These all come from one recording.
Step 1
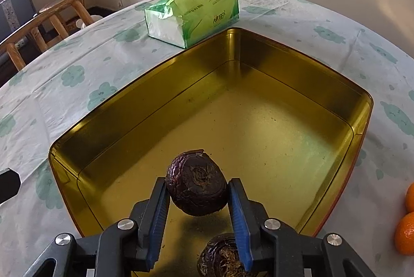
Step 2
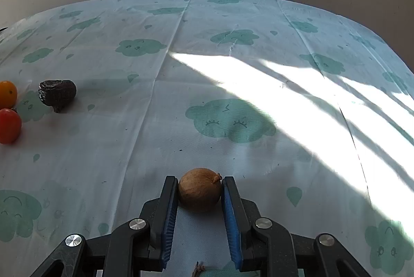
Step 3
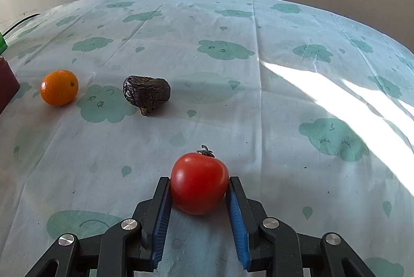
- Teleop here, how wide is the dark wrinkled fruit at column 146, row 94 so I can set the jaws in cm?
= 3.2
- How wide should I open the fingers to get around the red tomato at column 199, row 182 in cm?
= 3.3
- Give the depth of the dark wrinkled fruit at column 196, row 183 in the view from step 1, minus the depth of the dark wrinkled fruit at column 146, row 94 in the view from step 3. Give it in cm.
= -4.5
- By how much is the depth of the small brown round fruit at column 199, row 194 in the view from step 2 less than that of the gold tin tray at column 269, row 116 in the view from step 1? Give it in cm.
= 9.6
